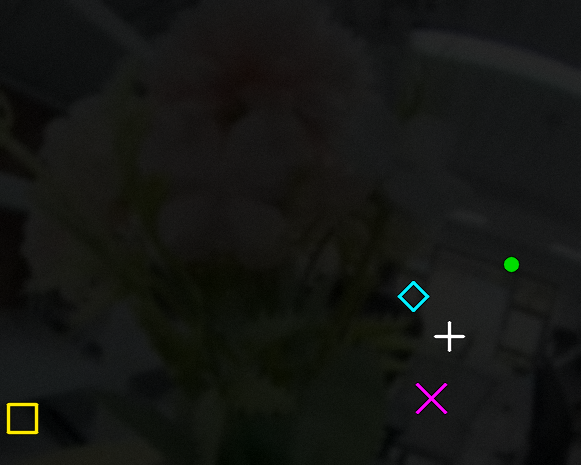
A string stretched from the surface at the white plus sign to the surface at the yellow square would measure 19.5 feet.
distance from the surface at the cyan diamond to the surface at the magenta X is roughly 14.3 feet
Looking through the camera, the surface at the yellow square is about 2.0 feet away.
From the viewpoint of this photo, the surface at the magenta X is 3.6 feet away.
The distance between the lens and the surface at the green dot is 14.9 feet.
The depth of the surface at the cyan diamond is 16.7 feet.
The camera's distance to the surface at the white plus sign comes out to 15.3 feet.
